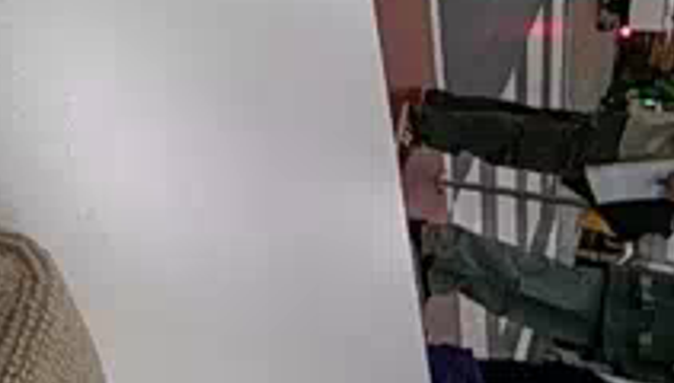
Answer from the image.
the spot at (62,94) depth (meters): 0.230
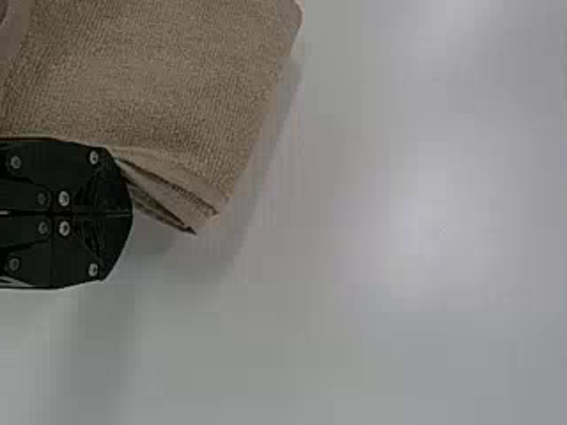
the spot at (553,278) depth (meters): 0.300
